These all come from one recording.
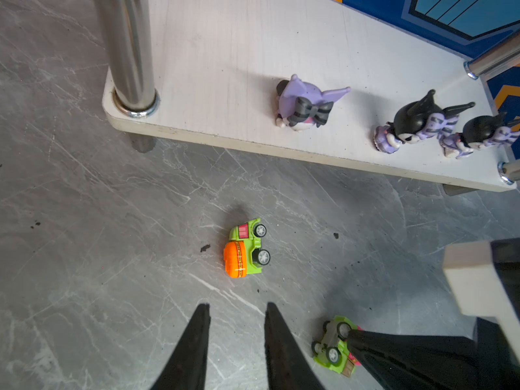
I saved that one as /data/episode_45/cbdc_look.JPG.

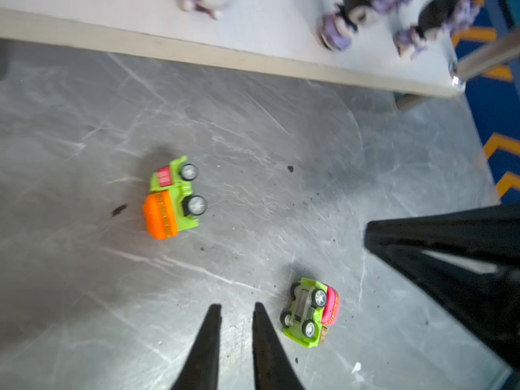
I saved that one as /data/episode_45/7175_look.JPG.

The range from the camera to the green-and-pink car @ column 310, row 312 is 17.2 cm.
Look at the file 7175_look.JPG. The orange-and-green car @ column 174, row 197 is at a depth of 14.6 cm.
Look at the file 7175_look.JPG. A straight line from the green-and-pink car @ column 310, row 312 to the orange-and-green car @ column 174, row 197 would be 13.4 cm long.
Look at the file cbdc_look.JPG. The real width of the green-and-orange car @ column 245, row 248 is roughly 3.5 cm.
